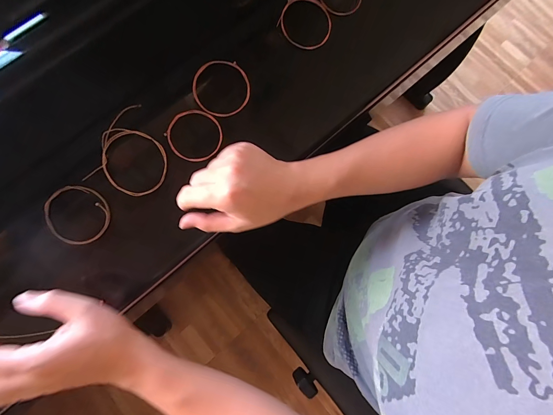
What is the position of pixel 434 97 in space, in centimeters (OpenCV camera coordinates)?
(62.5, -43.6, 116.3)

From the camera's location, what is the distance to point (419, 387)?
8.26 inches

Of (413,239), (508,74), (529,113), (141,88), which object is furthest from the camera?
(508,74)

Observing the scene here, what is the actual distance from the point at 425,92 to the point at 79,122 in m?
1.166

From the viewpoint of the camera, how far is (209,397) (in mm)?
300

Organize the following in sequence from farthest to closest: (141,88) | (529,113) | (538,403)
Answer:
(141,88)
(529,113)
(538,403)

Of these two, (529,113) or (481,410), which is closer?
(481,410)

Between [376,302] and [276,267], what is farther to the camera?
[276,267]

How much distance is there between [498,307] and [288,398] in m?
0.955

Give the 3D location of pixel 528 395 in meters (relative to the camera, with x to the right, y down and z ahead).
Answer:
(0.136, 0.101, 0.158)

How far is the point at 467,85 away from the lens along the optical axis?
1237 millimetres

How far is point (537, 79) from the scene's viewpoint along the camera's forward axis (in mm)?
1248

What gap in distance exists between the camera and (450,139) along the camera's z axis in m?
0.328

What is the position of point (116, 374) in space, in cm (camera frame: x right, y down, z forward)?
(-15.3, 16.0, 28.2)

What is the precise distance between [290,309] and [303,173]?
0.391 meters

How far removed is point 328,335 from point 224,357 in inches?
25.44

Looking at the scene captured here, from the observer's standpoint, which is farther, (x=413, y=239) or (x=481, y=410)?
(x=413, y=239)

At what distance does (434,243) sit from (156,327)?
953 mm

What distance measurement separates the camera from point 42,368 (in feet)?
0.789

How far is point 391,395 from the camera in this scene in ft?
0.776

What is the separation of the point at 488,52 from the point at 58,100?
1.509 meters

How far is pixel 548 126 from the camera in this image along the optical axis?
0.835 feet

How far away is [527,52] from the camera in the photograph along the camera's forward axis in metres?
1.249
